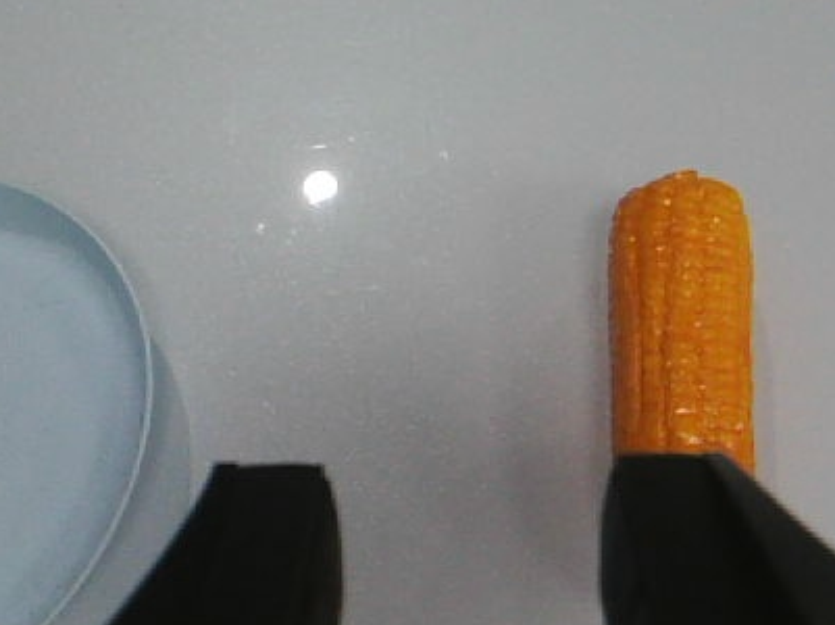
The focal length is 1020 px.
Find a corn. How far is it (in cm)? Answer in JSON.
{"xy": [679, 251], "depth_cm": 30.5}
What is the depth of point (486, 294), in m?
0.348
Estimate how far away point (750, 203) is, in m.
0.358
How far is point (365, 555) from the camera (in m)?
0.312
